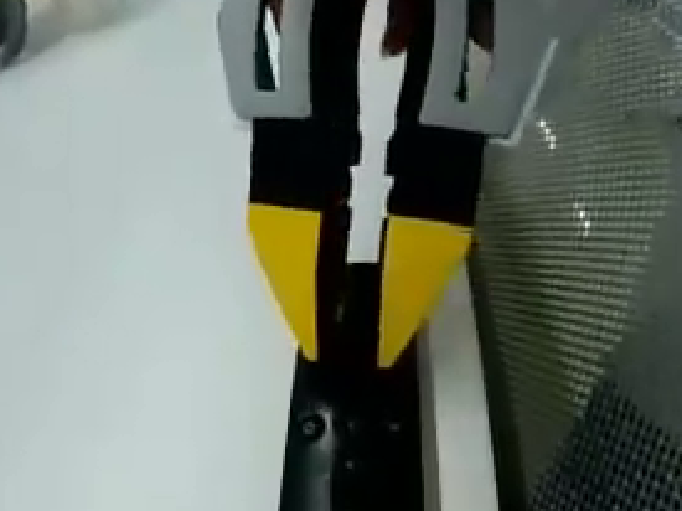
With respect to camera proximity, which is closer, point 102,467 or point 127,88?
point 102,467

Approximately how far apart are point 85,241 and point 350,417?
0.535 ft

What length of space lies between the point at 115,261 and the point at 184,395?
0.085 meters

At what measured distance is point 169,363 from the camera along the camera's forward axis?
181mm

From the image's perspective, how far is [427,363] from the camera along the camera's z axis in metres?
0.179

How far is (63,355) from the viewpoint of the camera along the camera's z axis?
0.184 metres

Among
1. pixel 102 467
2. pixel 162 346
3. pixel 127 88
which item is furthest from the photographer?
pixel 127 88

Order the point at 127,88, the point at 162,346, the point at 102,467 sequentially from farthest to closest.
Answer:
the point at 127,88, the point at 162,346, the point at 102,467

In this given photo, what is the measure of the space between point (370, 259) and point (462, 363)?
6.0 centimetres

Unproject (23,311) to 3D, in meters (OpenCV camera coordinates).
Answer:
(-0.141, 0.021, 0.202)

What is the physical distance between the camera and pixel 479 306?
21.4 cm

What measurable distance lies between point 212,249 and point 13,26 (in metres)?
0.471

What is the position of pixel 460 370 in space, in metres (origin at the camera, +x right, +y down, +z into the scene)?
(0.042, 0.040, 0.177)

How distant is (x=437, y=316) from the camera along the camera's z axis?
195 mm

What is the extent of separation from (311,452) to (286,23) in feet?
0.395

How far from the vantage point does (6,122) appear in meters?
0.362

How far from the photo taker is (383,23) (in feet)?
1.547

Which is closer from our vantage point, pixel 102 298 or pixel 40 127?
pixel 102 298

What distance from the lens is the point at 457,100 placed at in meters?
0.127

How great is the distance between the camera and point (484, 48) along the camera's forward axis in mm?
124

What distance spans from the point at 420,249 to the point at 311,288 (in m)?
0.034

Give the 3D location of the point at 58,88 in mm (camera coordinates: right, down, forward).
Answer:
(-252, -156, 406)

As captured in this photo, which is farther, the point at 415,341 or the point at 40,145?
the point at 40,145
